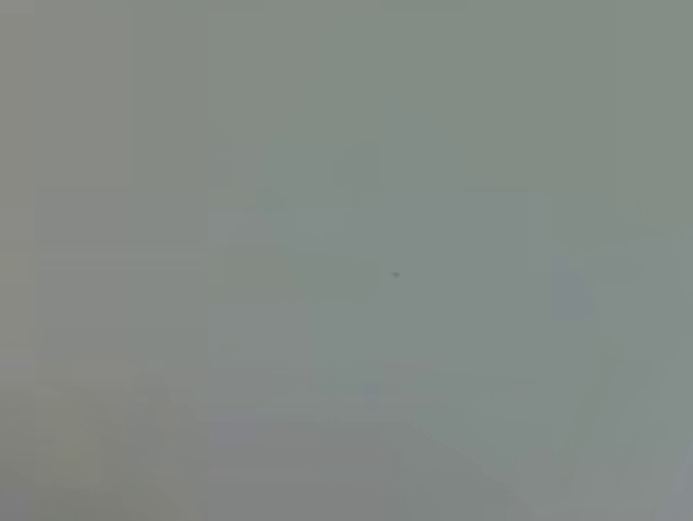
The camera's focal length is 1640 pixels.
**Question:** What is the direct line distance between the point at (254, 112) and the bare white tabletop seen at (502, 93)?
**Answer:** 59 mm.

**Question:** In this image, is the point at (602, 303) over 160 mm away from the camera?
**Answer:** Yes.

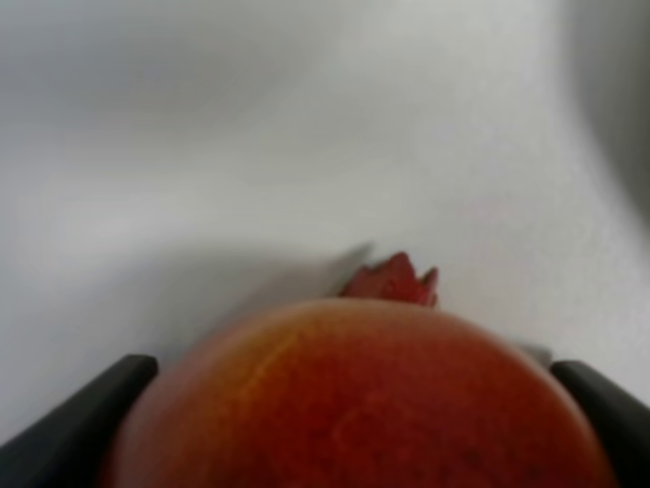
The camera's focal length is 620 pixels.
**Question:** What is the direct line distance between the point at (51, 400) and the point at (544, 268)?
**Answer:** 89 mm.

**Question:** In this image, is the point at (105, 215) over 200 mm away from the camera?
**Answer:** No.

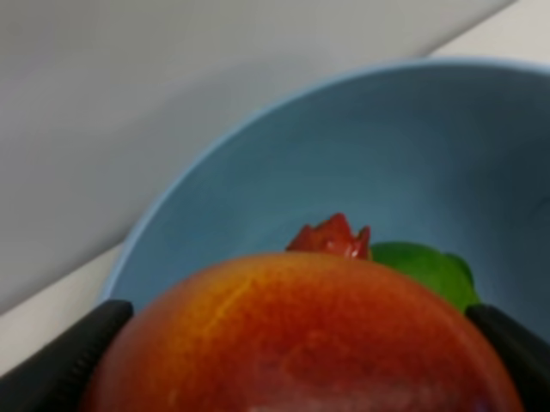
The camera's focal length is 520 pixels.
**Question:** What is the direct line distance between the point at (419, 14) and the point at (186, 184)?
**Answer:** 176 mm.

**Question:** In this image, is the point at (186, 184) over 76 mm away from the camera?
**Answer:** Yes.

